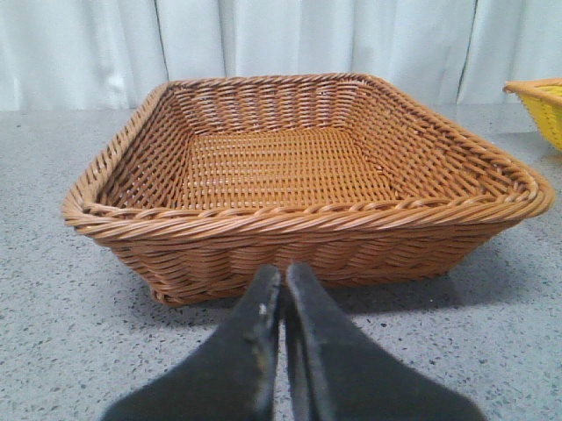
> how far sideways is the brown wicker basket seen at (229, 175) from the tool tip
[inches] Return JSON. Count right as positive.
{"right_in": -1.6}
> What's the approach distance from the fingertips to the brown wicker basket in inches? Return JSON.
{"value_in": 10.2}
